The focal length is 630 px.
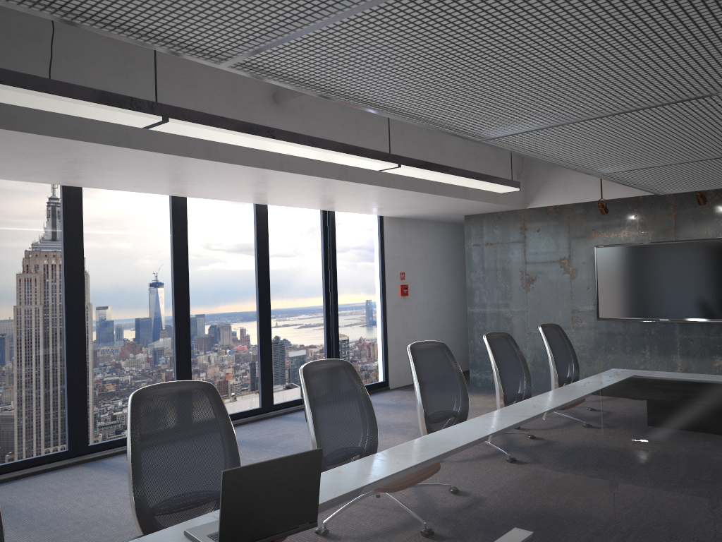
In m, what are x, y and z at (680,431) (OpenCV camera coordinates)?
(1.67, 0.84, 3.27)

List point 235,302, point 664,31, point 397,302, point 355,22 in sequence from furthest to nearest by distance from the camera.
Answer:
point 397,302, point 235,302, point 664,31, point 355,22

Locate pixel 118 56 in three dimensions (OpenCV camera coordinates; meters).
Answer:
(-1.63, -1.44, 4.20)

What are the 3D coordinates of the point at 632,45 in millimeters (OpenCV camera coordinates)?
(875, -727, 2019)

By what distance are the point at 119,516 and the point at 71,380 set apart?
188 centimetres

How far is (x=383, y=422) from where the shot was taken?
23.2ft

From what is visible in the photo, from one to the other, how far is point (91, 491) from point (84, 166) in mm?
2550

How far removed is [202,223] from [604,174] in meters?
4.29

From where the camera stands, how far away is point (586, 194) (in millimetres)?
8157

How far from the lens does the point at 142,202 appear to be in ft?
21.1

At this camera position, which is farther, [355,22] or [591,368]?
[591,368]

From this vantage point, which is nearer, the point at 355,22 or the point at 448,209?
the point at 355,22

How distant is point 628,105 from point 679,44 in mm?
720

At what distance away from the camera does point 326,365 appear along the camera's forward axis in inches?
133

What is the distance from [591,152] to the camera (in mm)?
3737

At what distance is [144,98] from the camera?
434 cm

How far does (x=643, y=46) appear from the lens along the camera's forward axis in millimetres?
2036

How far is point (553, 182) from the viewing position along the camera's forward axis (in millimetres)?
8451

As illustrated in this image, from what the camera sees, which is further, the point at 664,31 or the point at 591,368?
the point at 591,368

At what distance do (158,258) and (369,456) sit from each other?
4.30 m

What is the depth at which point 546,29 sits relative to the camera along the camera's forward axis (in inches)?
73.4

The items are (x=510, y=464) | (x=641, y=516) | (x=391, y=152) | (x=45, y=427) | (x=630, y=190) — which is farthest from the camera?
(x=630, y=190)

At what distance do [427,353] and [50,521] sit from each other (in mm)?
2860
